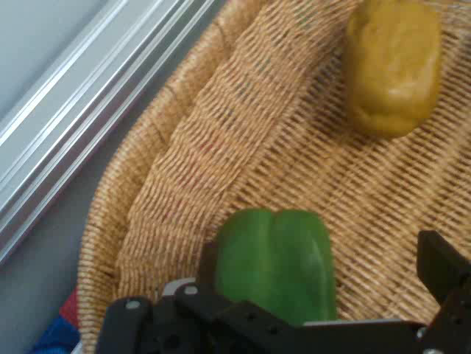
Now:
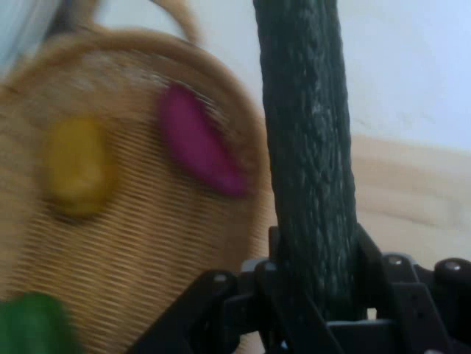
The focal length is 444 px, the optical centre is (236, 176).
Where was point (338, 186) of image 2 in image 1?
out of view
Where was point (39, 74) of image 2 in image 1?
out of view
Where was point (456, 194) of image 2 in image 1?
out of view
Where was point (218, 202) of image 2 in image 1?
out of view
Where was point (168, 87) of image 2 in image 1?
out of view
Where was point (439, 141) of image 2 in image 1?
out of view
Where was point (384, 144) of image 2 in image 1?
out of view
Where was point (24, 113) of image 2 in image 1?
out of view
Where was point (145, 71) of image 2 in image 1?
out of view
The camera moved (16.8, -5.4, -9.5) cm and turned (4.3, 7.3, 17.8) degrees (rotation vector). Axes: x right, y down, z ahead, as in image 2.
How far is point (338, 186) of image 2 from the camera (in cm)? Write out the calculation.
In image 1: out of view, so can't triangulate
Depth ≈ 14.2 cm
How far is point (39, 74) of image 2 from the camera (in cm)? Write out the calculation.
In image 1: out of view, so can't triangulate
Depth ≈ 39.8 cm
